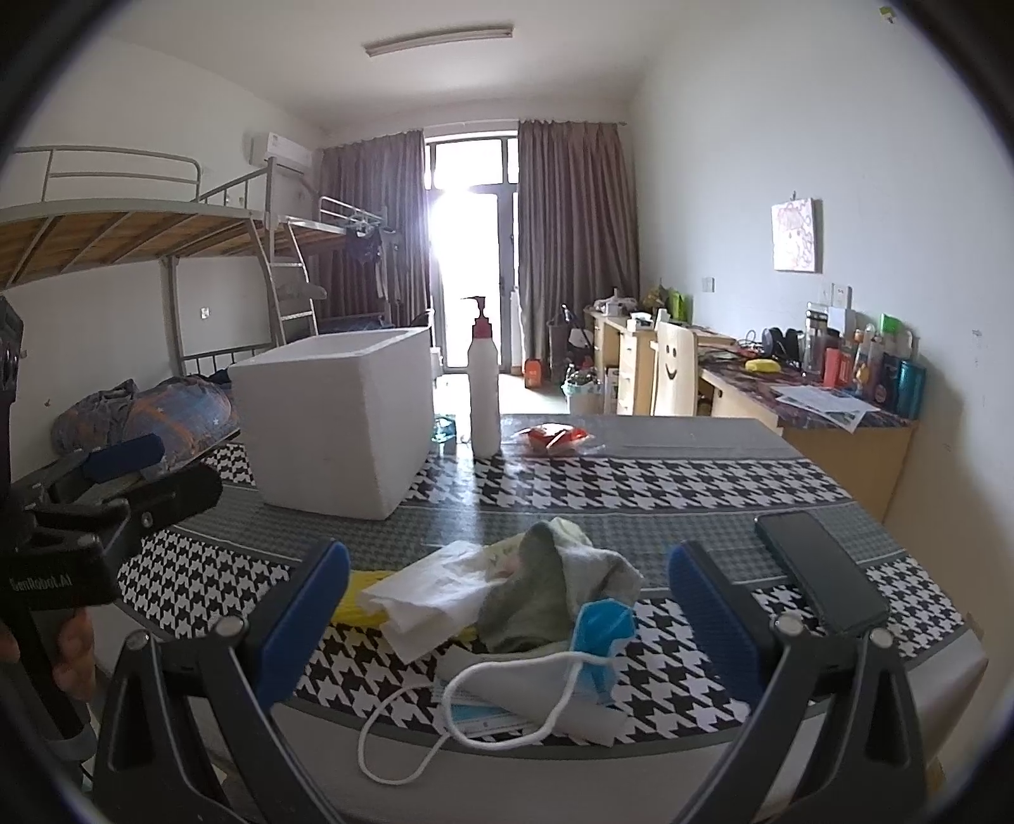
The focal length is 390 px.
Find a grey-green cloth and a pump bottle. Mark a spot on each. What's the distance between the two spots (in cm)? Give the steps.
Grey-green cloth: at (545, 584), depth ≈ 22.7 cm
Pump bottle: at (484, 392), depth ≈ 45.2 cm
Difference across the image ≈ 14.9 cm
Depth difference = 45.2 − 22.7 = 22.5 cm
Distance = √(difference across the image² + depth difference²) = √(14.9² + 22.5²) = 27.0 cm
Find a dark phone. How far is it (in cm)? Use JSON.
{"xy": [821, 570], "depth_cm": 22.4}
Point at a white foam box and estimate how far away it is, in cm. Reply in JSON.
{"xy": [335, 419], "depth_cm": 31.1}
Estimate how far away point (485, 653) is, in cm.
21.3
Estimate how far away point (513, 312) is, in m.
3.839
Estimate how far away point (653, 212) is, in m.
2.766
